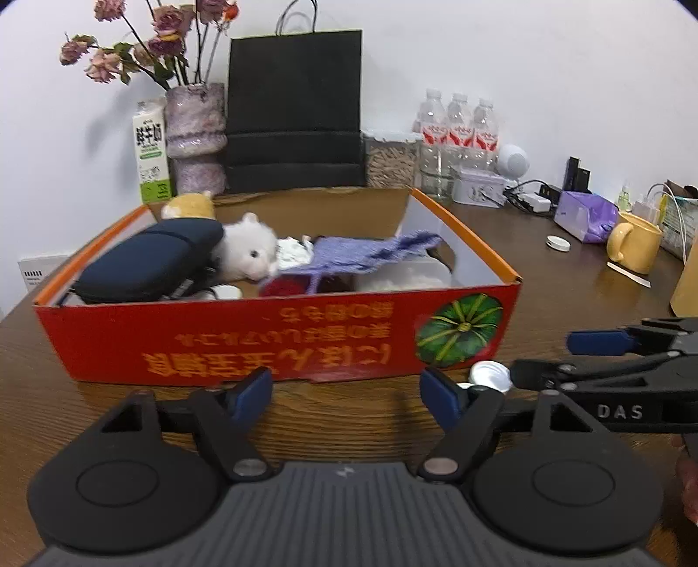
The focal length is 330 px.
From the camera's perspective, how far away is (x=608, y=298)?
307mm

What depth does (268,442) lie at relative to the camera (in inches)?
6.58

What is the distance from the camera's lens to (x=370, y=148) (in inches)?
22.38

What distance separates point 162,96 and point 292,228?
0.566 m

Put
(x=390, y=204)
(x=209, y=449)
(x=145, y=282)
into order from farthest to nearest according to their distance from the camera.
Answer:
(x=390, y=204) > (x=145, y=282) > (x=209, y=449)

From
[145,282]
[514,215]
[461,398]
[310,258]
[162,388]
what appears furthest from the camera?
[514,215]

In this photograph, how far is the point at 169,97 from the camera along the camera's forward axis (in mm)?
486

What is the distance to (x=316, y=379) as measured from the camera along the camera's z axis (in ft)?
0.662

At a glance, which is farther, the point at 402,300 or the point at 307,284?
the point at 307,284

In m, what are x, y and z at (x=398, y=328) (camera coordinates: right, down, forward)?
(0.030, 0.021, 0.186)

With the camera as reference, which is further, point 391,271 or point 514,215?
point 514,215

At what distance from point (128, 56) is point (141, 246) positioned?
0.568 meters

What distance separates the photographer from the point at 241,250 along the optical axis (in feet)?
0.980

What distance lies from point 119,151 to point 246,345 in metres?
0.792

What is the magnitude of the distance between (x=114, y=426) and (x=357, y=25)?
758 millimetres

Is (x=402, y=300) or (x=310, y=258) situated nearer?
(x=402, y=300)

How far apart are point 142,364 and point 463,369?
0.723ft

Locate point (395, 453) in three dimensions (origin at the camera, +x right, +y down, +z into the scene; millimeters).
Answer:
(27, 90, 164)

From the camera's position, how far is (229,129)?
538 mm

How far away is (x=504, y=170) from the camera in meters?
0.635

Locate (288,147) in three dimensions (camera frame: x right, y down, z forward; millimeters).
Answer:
(-108, -270, 559)

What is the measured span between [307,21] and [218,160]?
0.365m

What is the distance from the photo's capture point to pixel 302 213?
14.66 inches
